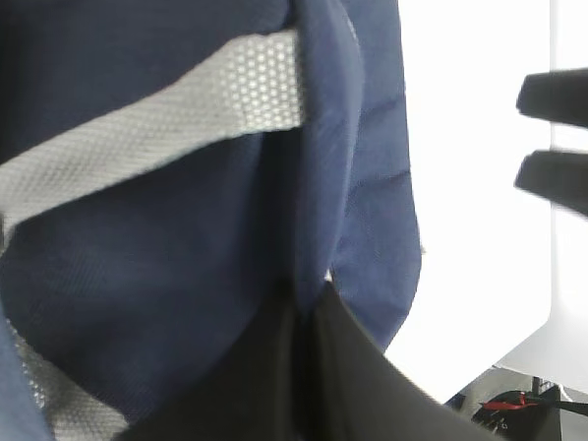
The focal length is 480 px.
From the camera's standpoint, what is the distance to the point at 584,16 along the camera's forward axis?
0.700 metres

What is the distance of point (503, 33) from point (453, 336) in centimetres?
40.1

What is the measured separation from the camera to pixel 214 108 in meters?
0.098

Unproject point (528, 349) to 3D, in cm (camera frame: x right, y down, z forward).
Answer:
(40.9, 22.5, 86.0)

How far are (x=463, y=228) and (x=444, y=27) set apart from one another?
242 millimetres

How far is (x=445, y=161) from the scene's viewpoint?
1.874 ft

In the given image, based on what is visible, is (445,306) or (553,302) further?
(553,302)

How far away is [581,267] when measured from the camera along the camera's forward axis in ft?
2.548

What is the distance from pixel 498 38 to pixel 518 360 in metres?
0.558

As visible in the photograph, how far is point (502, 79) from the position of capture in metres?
0.646

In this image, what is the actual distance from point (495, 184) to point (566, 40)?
0.271 m

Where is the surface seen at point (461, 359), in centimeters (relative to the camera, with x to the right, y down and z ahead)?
(21.3, 17.6, 62.5)

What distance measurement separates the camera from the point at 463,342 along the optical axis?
626 mm

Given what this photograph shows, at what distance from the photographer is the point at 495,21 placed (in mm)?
623

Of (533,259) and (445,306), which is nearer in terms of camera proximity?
(445,306)

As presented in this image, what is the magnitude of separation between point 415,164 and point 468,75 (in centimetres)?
15.3

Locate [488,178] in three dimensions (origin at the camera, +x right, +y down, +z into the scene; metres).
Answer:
(0.256, -0.055, 0.638)

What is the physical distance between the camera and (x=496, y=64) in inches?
24.87

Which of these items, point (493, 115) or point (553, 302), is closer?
point (493, 115)

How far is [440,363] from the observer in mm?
592

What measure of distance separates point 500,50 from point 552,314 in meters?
0.452
